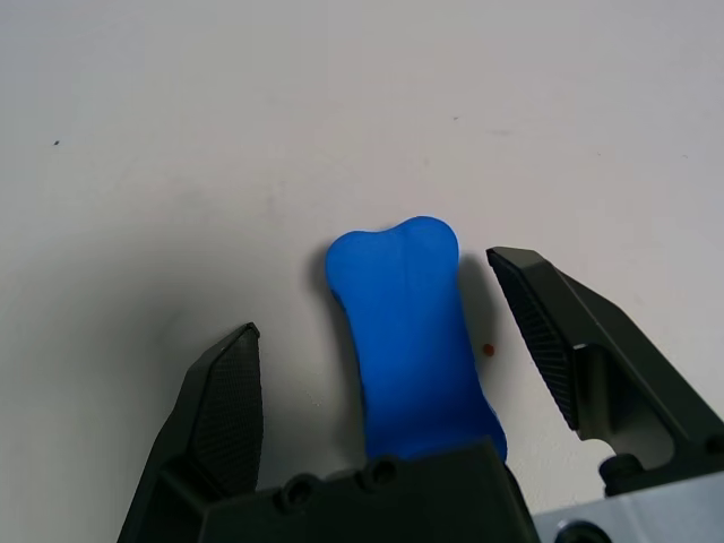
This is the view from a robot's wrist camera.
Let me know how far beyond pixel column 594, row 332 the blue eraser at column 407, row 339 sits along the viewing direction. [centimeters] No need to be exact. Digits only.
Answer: 5
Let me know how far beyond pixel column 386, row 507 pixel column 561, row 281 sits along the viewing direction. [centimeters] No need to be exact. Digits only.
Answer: 3
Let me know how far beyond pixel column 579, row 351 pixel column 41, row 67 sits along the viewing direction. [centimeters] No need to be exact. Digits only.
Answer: 9
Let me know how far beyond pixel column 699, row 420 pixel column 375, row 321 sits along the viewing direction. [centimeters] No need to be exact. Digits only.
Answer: 7
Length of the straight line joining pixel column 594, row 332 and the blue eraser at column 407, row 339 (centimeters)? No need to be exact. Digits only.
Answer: 6
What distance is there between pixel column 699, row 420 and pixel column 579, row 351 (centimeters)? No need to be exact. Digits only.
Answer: 2
